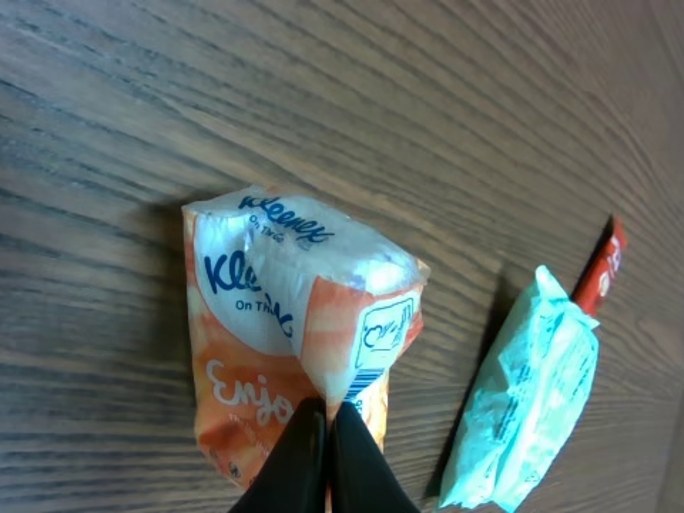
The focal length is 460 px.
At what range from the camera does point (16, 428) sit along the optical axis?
0.355ft

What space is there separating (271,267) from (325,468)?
41 mm

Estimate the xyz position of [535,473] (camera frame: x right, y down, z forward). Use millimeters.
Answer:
(107, 120, 257)

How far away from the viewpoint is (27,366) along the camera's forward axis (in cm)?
10.8

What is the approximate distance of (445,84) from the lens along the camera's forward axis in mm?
192

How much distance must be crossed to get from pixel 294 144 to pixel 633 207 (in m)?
0.324

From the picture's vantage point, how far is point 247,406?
0.109 m

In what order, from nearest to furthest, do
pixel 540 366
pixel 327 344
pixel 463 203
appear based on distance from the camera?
pixel 327 344
pixel 463 203
pixel 540 366

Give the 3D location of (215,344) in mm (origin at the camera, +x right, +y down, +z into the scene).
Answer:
(-30, 21, 111)

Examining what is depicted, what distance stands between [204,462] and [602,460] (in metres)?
0.397

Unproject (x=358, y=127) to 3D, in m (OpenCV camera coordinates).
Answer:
(0.006, -0.046, 0.164)

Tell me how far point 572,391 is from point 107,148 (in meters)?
0.246

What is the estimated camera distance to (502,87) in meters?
0.219

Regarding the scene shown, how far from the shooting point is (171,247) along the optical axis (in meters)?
0.126

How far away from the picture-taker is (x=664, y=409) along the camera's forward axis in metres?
0.532

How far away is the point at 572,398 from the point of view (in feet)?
0.817

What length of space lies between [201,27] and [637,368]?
47.7 centimetres

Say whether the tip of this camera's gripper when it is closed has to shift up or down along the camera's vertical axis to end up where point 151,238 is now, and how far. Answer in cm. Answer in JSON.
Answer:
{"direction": "up", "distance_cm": 3.9}

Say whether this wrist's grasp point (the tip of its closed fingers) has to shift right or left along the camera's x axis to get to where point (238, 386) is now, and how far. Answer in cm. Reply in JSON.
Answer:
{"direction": "left", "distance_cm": 2.2}

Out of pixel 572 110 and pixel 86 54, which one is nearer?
pixel 86 54

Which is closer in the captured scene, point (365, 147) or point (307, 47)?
point (307, 47)

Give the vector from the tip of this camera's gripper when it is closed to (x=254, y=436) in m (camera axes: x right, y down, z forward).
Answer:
(-0.018, 0.008, 0.014)

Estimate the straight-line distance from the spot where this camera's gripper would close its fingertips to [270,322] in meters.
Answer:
0.025

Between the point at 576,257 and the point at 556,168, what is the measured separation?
0.071 m

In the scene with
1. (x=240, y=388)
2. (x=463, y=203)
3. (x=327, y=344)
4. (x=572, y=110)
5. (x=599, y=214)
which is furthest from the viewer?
(x=599, y=214)

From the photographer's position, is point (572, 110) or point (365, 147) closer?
point (365, 147)

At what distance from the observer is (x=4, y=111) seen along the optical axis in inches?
3.83
